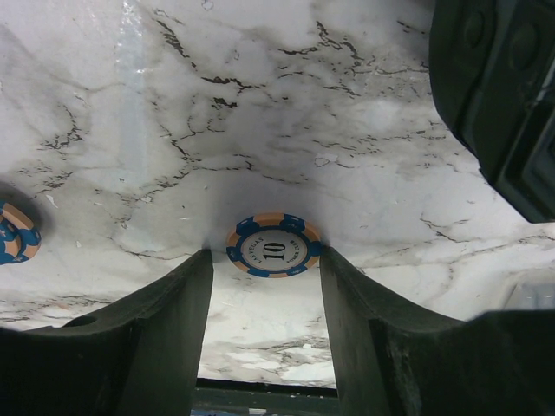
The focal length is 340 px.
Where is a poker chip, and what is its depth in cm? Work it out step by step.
Pixel: (269, 244)
Endpoints: (227, 245), (321, 245)
Span in the image = 321 − 227 = 94 px
Physical span ≈ 4.0 cm
Distance = focal length × physical span ÷ span in the image = 340 × 4.0 ÷ 94 = 14.5 cm
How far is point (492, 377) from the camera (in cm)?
3.4
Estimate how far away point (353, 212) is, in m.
0.133
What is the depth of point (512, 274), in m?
0.164
